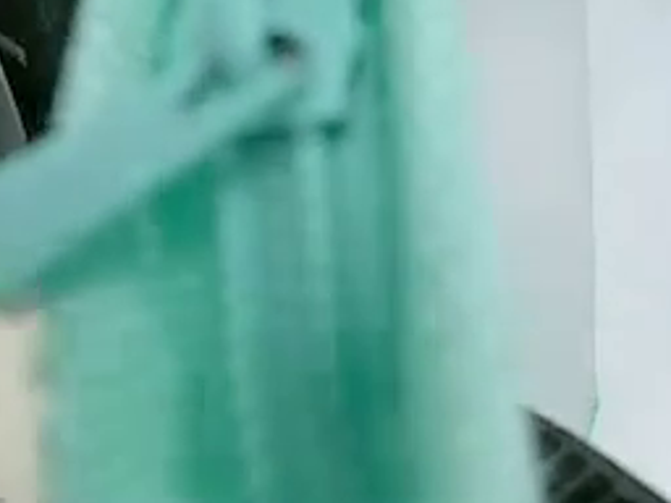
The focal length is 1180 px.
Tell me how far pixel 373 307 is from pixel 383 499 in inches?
0.74

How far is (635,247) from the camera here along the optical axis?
1.263ft

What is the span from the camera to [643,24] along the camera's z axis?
0.481m

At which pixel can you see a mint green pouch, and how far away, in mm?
(318, 323), 122 mm

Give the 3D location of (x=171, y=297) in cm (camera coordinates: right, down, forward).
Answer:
(-1.6, 0.4, 12.2)

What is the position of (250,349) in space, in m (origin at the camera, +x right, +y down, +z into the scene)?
(-0.008, 0.010, 0.122)

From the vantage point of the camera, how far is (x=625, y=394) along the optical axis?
13.50 inches

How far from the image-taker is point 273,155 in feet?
0.400

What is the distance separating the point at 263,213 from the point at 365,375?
0.064 ft

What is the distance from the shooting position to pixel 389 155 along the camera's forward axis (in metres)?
0.122

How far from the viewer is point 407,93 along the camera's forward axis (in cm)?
12.1

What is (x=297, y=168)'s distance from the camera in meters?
0.122

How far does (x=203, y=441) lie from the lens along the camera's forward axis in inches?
4.76
